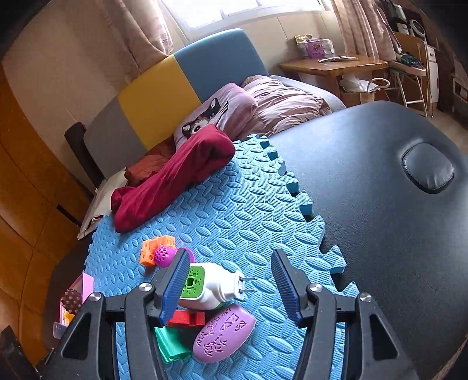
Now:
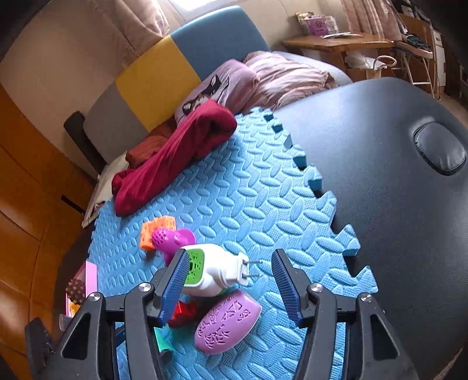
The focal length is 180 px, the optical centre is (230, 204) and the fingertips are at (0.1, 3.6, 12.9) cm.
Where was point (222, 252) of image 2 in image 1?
[220, 269]
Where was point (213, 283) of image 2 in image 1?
[212, 297]
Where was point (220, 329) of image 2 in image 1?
[218, 338]
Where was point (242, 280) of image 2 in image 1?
[239, 294]
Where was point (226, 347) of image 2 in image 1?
[223, 356]
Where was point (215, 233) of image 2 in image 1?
[212, 252]
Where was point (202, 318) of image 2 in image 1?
[201, 329]
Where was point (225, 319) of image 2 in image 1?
[223, 329]
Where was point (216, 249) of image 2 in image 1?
[215, 267]
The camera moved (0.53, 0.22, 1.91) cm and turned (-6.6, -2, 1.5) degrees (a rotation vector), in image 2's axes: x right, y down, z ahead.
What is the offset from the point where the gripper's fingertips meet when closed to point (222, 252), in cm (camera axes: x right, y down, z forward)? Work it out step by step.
Same point in image 1: (220, 269)
Lens distortion: small
Without the rotation = (220, 269) rotated by (6.6, 2, -1.5) degrees = (228, 246)
Disparity in x = 228 - 222 = 6 px, too small to triangulate
Estimated depth ~ 15.6 cm
Right of the camera = (x - centre x) * depth / focal length = (222 - 230) * 15.6 / 180 = -0.7 cm
Down from the camera = (y - centre y) * depth / focal length = (252 - 204) * 15.6 / 180 = 4.2 cm
From the fingertips = (right, down, depth) - fingertips = (-0.7, 4.2, 15.6) - (0.1, 3.6, 12.9) = (-0.8, 0.6, 2.7) cm
Would closing now pinch that exact spot? no
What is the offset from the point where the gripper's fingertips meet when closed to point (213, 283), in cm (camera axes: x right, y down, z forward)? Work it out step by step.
Same point in image 1: (212, 297)
Lens distortion: too large to triangulate
Estimated depth ~ 14.2 cm
Right of the camera ~ -1.4 cm
Down from the camera ~ 6.7 cm
From the fingertips = (right, down, depth) - fingertips = (-1.4, 6.7, 14.2) - (0.1, 3.6, 12.9) = (-1.5, 3.1, 1.3) cm
Would closing now pinch that exact spot? no
